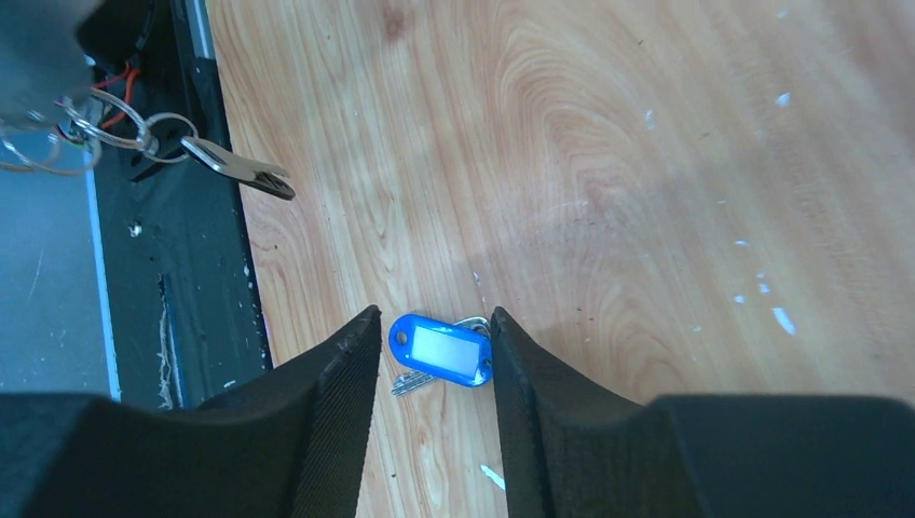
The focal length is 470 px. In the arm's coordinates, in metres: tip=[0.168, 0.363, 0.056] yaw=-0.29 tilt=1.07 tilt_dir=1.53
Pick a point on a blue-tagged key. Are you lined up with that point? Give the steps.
Blue-tagged key: at (442, 350)
Spot straight below the gripper: (479, 318)
Error right in the image ≈ -0.014 m
Error up in the image ≈ -0.012 m
Image right, in the arm's axes = (cos(yaw), sin(yaw)) = (cos(-0.29), sin(-0.29)) = (0.958, -0.286)
Image up, in the arm's axes = (-sin(yaw), cos(yaw)) = (0.286, 0.958)
Move = error right * image right + error up * image up = -0.014 * (0.958, -0.286) + (-0.012) * (0.286, 0.958) = (-0.017, -0.007) m
Goal = tip + move = (0.168, 0.363) + (-0.017, -0.007) = (0.151, 0.356) m
Length of the move = sqrt((-0.017)^2 + (-0.007)^2) = 0.018 m
Lined up (within 0.02 m)? 0.018 < 0.02, so yes
